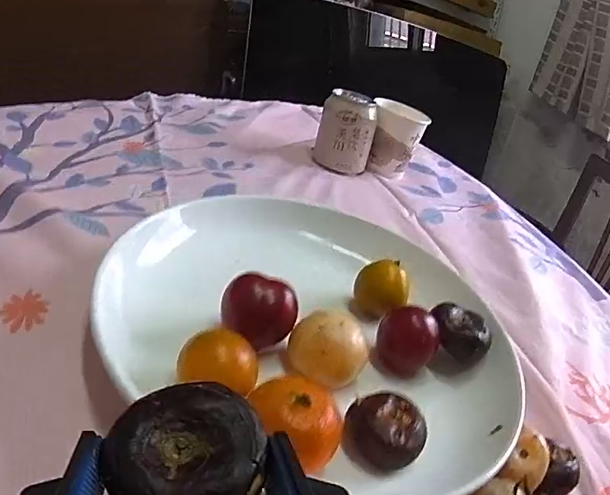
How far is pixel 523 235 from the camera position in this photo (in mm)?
527

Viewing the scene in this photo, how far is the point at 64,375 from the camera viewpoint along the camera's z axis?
21.2 cm

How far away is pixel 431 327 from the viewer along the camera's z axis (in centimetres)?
26.7

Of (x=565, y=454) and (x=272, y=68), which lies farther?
(x=272, y=68)

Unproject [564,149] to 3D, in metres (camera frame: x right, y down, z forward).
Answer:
(0.934, -0.373, 1.483)

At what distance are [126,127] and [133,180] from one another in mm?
134

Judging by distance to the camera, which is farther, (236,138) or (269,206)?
(236,138)

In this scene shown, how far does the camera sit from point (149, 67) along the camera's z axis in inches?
43.83

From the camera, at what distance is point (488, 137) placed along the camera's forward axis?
162.6 centimetres

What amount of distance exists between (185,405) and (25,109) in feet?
1.835

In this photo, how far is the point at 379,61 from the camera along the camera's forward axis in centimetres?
131.8

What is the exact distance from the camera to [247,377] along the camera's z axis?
202 millimetres

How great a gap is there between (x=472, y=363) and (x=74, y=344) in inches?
9.62

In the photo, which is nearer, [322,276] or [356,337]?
[356,337]

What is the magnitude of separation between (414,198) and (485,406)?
31.6cm

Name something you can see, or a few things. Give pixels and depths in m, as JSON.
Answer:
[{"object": "white plate", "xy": [182, 276], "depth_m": 0.290}]

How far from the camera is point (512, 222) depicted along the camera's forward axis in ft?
1.789

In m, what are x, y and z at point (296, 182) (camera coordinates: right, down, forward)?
(-0.007, -0.067, 0.495)
